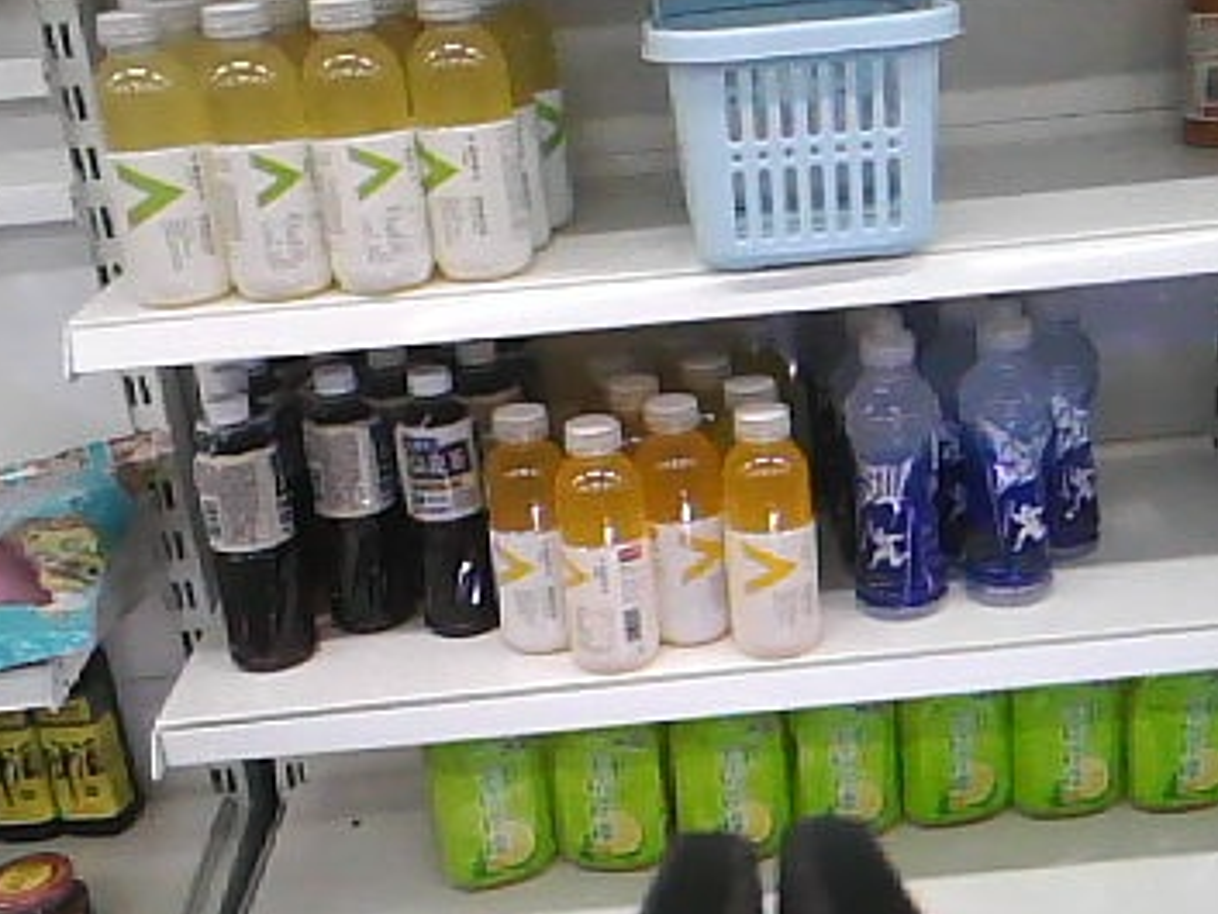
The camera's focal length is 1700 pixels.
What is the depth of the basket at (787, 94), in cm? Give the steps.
Real span ≈ 16.8 cm
Opposite edges: (672, 106), (940, 80)
Apparent span = sqrt((940 - 672)^2 + (106 - 80)^2) = 269 px
Distance = focal length * real span / apparent span = 1700 * 16.8 / 269 = 106.2 cm
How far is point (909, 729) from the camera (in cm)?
145.1
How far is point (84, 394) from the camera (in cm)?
147.2
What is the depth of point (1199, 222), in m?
1.151
